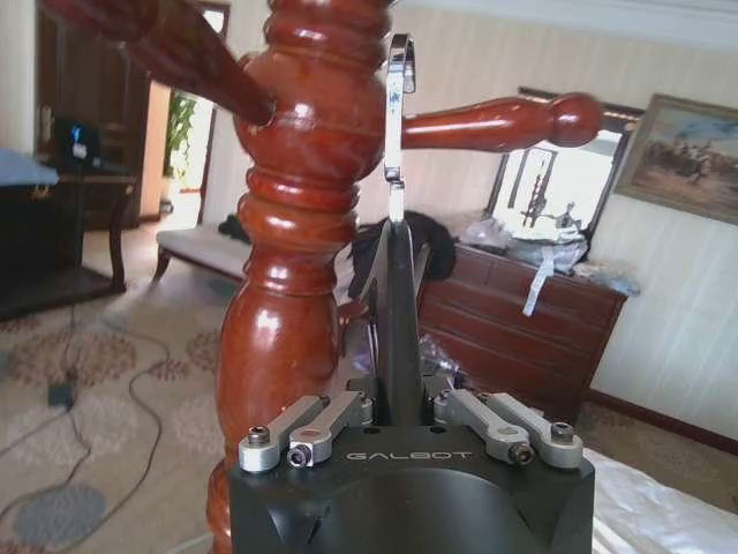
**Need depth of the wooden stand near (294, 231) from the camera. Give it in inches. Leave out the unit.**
9.9

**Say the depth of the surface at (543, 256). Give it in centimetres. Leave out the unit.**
266.0

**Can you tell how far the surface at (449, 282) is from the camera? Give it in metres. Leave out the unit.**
2.908

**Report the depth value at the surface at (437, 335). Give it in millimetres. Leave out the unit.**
3001

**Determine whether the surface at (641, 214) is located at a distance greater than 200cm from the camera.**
Yes.

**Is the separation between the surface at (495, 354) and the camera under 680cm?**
Yes.

